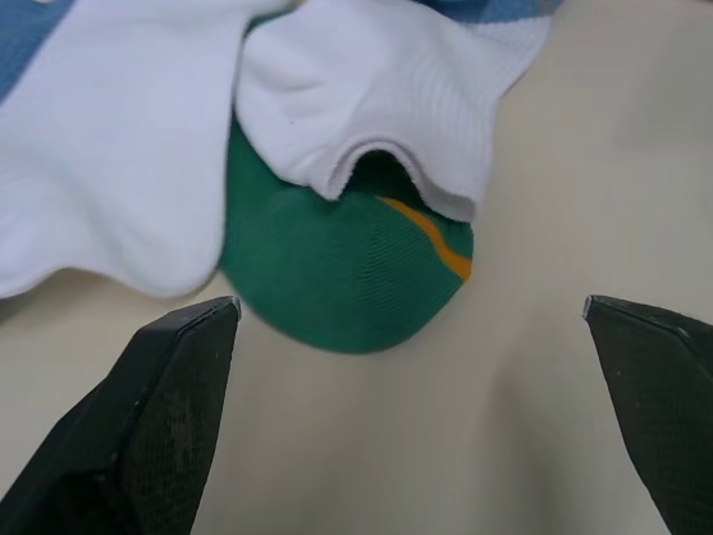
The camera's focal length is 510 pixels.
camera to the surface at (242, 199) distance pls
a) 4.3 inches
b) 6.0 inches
b
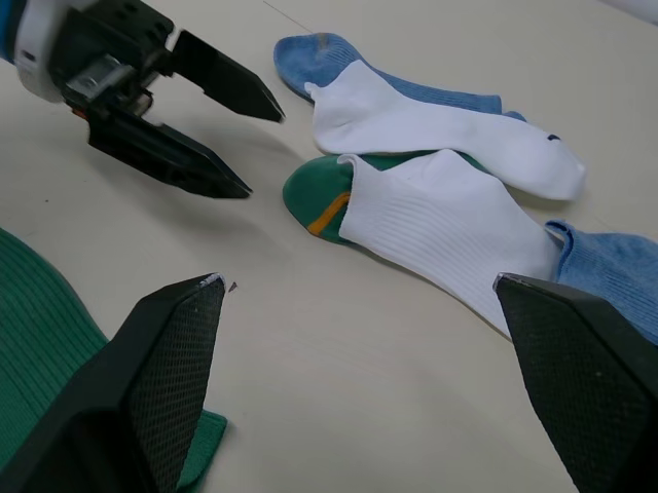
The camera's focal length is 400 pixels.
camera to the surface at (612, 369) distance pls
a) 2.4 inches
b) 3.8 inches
a
